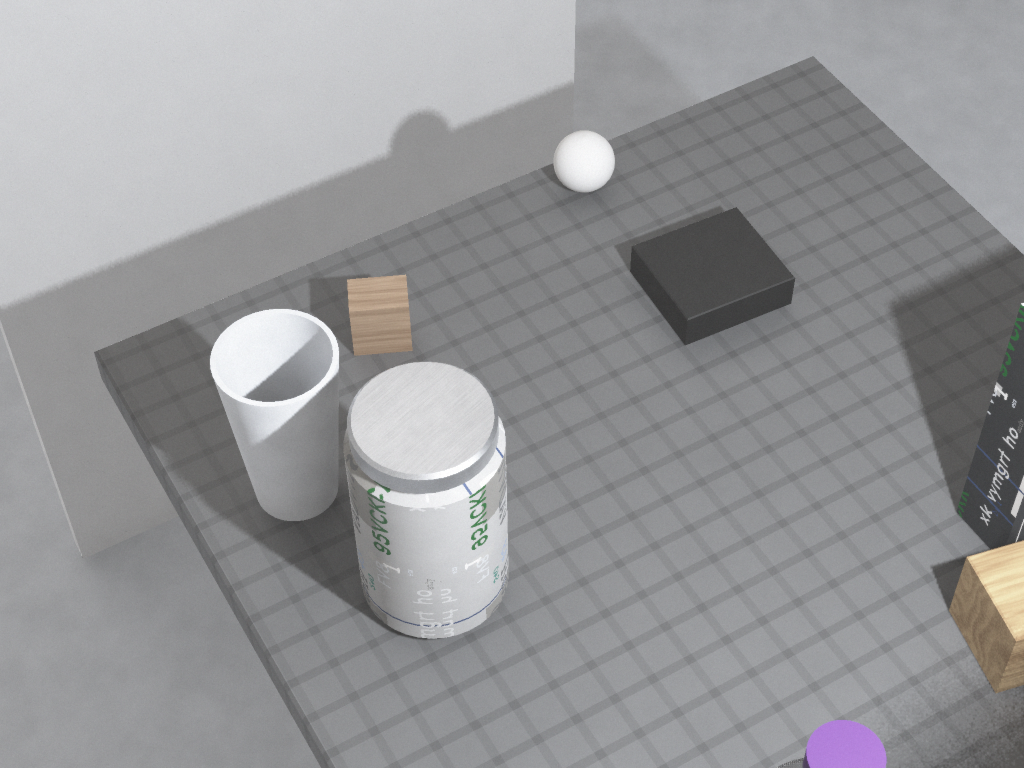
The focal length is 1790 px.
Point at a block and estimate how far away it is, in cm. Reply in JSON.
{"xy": [379, 315], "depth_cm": 105.5}
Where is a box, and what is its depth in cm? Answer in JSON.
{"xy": [711, 275], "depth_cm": 108.6}
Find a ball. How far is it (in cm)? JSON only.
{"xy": [584, 161], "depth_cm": 113.8}
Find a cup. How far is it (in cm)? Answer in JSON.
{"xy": [289, 429], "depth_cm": 92.7}
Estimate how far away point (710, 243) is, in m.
1.103
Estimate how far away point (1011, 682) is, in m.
0.923
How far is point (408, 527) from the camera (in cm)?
86.9
